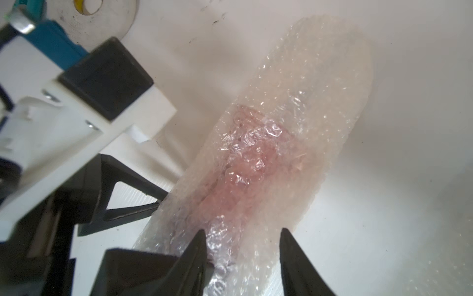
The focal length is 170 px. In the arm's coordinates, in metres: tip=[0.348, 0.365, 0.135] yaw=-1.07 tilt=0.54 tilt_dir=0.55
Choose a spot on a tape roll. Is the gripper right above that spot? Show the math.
Tape roll: at (89, 29)
Going straight down, the gripper lands at: (242, 195)
Offset right in the picture ≈ -0.219 m
Offset up in the picture ≈ 0.211 m
Picture right, in the arm's axes = (cos(yaw), sin(yaw)) = (cos(-1.07), sin(-1.07)) = (0.480, -0.877)
Picture up, in the arm's axes = (-sin(yaw), cos(yaw)) = (0.877, 0.480)
Move = offset right × picture right + offset up × picture up = -0.219 × (0.480, -0.877) + 0.211 × (0.877, 0.480) = (0.080, 0.293) m
Goal = tip + move = (0.348, 0.365) + (0.080, 0.293) = (0.428, 0.658) m
Distance to move = √(0.080² + 0.293²) = 0.304 m
Lined up (within 0.02 m)? 0.304 ≥ 0.02, so no
